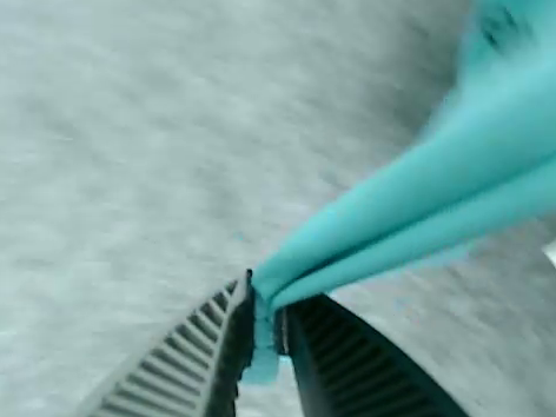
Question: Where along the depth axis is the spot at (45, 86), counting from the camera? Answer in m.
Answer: 0.30m

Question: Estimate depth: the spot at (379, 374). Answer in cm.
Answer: 10cm

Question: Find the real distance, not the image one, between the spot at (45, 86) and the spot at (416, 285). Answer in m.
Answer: 0.23m

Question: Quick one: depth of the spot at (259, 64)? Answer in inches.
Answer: 10in

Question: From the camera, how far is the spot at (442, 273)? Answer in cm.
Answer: 24cm

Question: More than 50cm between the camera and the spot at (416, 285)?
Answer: no

